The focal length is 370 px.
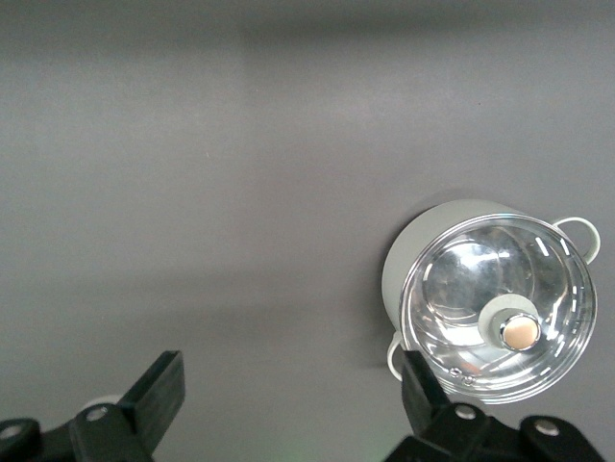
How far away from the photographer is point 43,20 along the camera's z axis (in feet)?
1.691

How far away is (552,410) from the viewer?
63.3cm

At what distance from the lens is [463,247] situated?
53.7cm

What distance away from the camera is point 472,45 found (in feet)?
1.701

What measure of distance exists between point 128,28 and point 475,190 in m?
0.552

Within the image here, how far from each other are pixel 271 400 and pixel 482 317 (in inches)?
15.15

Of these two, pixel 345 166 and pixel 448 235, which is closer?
pixel 448 235

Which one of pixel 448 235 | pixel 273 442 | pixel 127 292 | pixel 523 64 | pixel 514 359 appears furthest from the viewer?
pixel 273 442

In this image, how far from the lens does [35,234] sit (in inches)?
22.69

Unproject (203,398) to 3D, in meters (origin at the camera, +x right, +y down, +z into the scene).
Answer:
(-0.183, 0.284, 0.632)

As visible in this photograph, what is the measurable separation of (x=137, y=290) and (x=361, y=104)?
451mm

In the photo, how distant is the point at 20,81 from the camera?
53.1cm

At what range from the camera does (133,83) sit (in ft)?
1.743

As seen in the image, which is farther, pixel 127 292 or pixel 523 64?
pixel 127 292

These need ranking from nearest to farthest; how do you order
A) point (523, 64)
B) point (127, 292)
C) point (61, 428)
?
point (61, 428)
point (523, 64)
point (127, 292)

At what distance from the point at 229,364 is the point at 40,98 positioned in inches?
19.47

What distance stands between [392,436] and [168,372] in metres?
0.623

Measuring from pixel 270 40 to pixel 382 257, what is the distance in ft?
1.169

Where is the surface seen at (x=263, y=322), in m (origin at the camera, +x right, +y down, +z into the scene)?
(-0.075, 0.147, 0.604)

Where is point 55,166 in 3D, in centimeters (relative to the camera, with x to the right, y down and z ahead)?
(-38.4, -10.0, 55.5)

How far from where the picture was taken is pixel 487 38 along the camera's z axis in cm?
51.7

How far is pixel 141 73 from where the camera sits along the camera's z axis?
528 millimetres

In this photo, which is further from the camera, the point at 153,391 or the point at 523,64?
the point at 523,64
